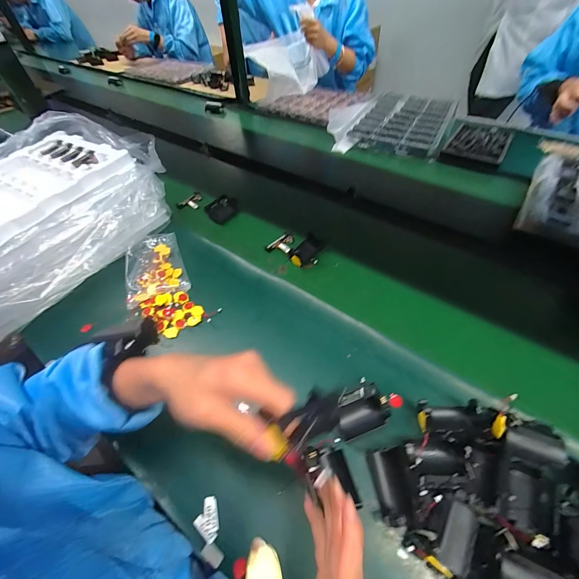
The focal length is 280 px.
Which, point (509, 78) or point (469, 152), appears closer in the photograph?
point (469, 152)

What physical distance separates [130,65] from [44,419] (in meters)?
2.13

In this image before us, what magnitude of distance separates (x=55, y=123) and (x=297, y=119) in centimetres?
72.1

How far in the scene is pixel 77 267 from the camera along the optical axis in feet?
1.73

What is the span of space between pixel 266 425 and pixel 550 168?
81.6cm

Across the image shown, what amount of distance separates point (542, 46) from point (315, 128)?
72.8 cm

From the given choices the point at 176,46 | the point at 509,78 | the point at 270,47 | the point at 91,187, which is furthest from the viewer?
the point at 176,46

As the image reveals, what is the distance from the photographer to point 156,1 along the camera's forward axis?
1543 mm

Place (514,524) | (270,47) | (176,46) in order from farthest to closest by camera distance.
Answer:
(176,46) > (270,47) > (514,524)

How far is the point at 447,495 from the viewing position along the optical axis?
0.986 ft

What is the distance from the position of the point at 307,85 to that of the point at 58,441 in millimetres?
1288

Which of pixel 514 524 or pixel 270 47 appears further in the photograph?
pixel 270 47

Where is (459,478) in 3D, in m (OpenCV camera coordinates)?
(0.198, 0.220, 0.323)

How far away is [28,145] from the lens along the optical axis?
0.60 m

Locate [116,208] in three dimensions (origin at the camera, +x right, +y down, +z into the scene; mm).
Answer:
(-346, -162, 555)

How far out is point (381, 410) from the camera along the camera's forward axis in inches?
14.90

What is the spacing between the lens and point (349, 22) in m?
1.00

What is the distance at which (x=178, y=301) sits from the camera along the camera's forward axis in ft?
1.70

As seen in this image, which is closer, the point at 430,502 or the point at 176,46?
the point at 430,502

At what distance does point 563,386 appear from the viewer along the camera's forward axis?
0.42m

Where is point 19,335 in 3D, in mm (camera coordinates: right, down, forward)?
(-492, 84, 507)

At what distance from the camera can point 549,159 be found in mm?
643

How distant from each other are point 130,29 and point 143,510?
2.22m
